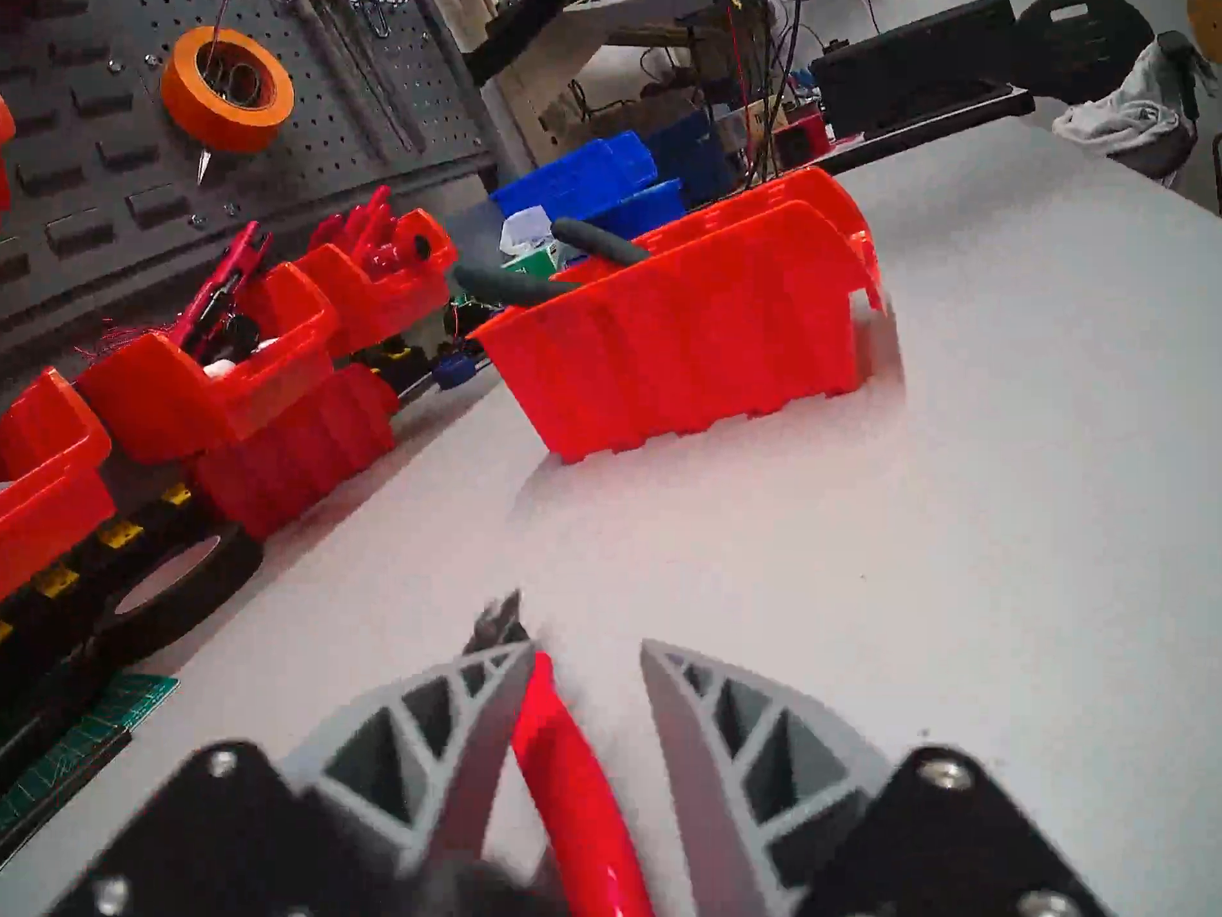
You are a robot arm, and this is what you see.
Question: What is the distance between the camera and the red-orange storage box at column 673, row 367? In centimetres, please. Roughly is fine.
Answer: roughly 25 centimetres

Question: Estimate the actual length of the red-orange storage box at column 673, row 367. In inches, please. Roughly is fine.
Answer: roughly 6 inches

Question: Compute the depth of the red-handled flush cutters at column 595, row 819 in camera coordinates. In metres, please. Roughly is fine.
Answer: roughly 0.11 metres

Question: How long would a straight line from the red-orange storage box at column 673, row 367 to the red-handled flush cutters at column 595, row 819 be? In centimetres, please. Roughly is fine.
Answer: roughly 18 centimetres

